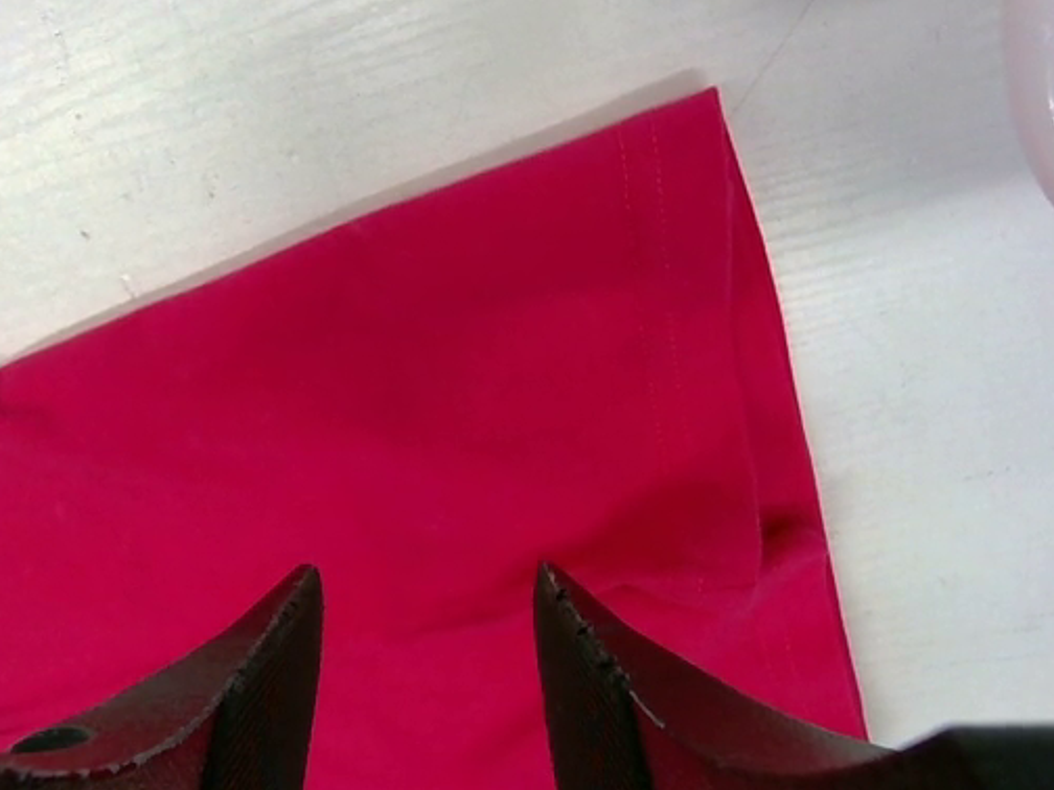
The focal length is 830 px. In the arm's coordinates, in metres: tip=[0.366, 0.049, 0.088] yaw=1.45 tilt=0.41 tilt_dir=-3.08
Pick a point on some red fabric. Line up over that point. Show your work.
Red fabric: pixel (525, 366)
Where the gripper would land: (455, 398)
Error right in the picture: about 0.018 m
Error up in the picture: about 0.009 m
Picture right, in the arm's axes = (cos(yaw), sin(yaw)) = (cos(1.45), sin(1.45)) = (0.121, 0.993)
Picture up, in the arm's axes = (-sin(yaw), cos(yaw)) = (-0.993, 0.121)
Move = error right * picture right + error up * picture up = 0.018 * (0.121, 0.993) + 0.009 * (-0.993, 0.121) = (-0.007, 0.019) m
New position = tip + move = (0.366, 0.049) + (-0.007, 0.019) = (0.359, 0.068) m
Distance to move = sqrt((-0.007)^2 + 0.019^2) = 0.02025 m
Lined up to begin with (within 0.02 m)? 0.02025 >= 0.02, so no
